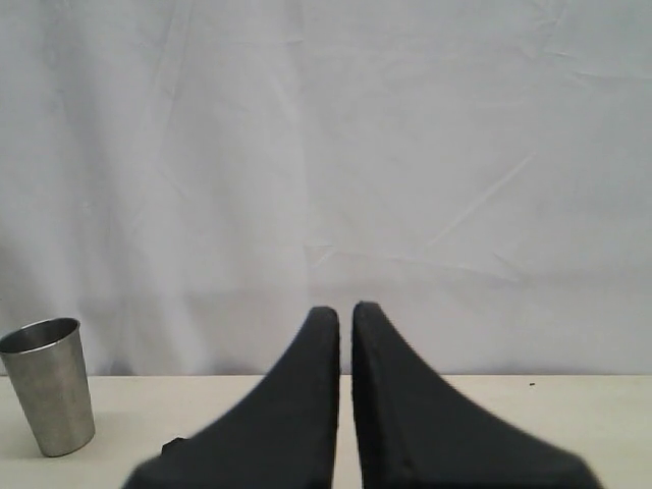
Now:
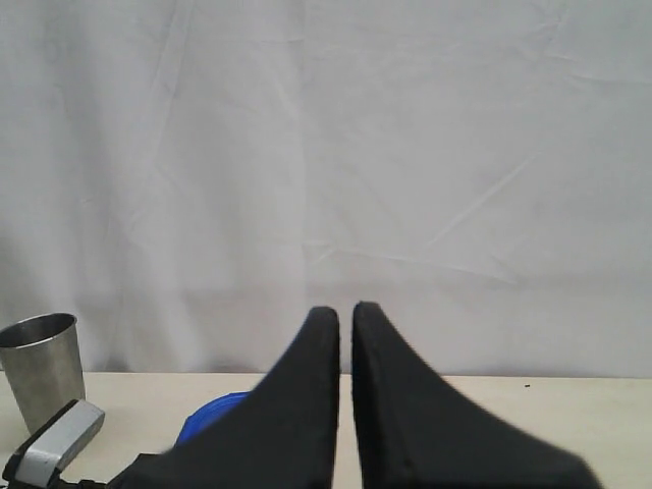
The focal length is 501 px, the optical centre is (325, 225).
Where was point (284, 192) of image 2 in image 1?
[285, 193]
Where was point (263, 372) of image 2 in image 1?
[264, 373]
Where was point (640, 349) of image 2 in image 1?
[644, 346]
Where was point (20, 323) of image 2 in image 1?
[24, 328]
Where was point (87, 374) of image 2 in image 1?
[91, 378]
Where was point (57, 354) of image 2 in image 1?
[61, 358]
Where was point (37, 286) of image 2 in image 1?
[40, 291]
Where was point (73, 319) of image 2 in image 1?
[77, 323]
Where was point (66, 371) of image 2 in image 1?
[70, 375]
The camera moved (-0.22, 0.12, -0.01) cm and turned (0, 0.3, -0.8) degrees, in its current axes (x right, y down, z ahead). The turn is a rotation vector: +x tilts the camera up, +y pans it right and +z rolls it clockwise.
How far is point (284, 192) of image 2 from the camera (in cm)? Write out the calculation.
In image 1: (285, 193)
Lens distortion: small
With the camera's turn undone = (285, 193) rotated by (0, -0.3, 0.8) degrees = (283, 192)
Shift in x = 283 − 284 = -1 px, too small to triangulate
Estimated depth ≈ 66.6 cm
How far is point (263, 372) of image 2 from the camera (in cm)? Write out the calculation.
In image 1: (264, 373)
Lens distortion: small
With the camera's turn undone = (264, 373) rotated by (0, -0.3, 0.8) degrees = (259, 372)
Shift in x = 259 − 263 = -4 px, too small to triangulate
Estimated depth ≈ 74.0 cm
